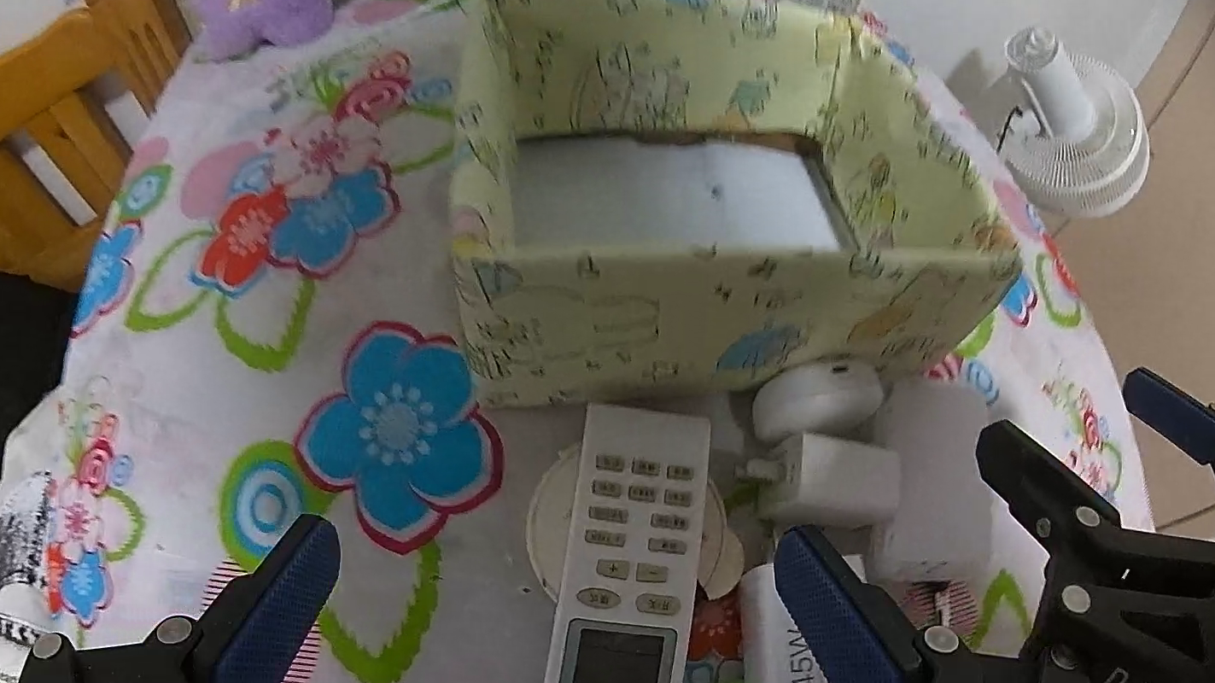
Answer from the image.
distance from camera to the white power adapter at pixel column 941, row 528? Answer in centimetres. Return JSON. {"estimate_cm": 15.5}
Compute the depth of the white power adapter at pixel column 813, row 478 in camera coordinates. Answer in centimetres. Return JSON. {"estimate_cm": 16.0}
